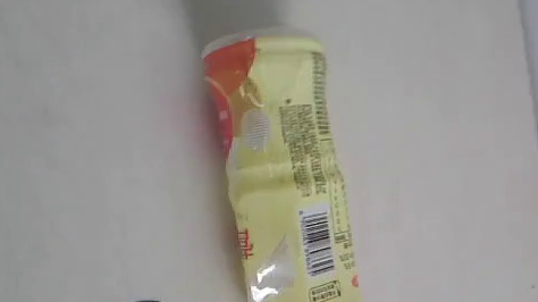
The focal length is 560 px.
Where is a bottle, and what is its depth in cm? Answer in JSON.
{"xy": [287, 217], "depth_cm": 27.1}
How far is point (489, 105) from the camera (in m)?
0.433
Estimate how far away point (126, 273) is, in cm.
28.7
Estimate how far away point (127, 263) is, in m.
0.287
